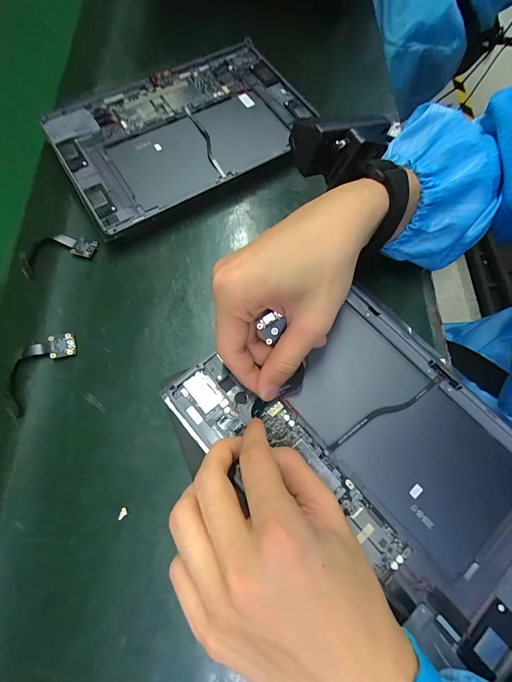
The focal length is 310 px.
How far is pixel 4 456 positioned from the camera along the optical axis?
23.0cm

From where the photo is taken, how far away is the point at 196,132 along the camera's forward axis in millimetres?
333

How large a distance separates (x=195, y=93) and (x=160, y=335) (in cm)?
28.1

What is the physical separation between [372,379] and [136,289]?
0.22 meters

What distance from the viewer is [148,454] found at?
239mm

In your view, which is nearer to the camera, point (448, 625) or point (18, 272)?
point (448, 625)

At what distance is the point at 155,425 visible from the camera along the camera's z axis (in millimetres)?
245

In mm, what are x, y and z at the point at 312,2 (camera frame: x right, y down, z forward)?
(76, -457, 422)

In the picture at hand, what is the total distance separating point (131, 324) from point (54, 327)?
2.55 inches

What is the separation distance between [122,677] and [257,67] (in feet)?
1.85

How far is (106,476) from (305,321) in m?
0.19

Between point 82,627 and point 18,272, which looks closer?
point 82,627

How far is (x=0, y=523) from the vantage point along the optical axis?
218 millimetres

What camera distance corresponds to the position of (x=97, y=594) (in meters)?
0.21

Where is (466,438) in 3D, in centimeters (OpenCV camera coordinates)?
(15.0, 6.9, 22.4)

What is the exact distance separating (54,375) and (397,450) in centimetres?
27.1

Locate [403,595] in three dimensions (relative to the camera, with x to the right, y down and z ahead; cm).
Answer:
(8.9, 15.4, 19.0)

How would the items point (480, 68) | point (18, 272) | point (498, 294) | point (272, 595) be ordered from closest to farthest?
point (272, 595) → point (18, 272) → point (480, 68) → point (498, 294)

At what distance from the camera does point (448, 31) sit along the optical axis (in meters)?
0.57

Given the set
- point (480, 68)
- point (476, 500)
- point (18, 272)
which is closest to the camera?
point (476, 500)

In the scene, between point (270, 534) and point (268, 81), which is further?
point (268, 81)

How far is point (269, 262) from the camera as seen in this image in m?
0.18

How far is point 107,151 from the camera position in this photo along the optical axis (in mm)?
315
